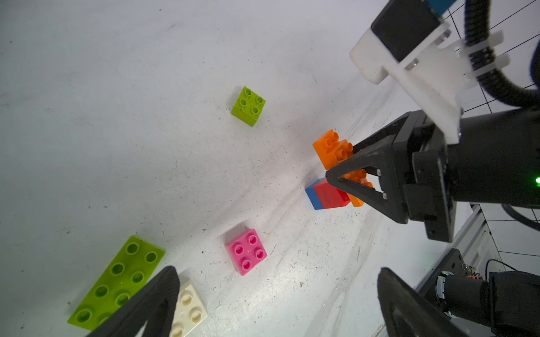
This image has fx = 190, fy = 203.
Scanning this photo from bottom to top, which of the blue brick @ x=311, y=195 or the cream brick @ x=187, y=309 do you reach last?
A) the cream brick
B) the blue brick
B)

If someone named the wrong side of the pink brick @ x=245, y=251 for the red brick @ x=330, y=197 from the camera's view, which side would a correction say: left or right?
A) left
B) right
B)

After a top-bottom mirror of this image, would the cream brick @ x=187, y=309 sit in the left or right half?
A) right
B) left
B)

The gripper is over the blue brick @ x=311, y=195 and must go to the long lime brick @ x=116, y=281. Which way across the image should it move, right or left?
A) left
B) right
A)

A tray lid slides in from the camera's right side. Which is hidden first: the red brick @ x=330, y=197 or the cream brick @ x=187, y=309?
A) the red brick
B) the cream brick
A)

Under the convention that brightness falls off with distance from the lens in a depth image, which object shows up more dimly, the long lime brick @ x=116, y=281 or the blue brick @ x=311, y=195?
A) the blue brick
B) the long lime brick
A)

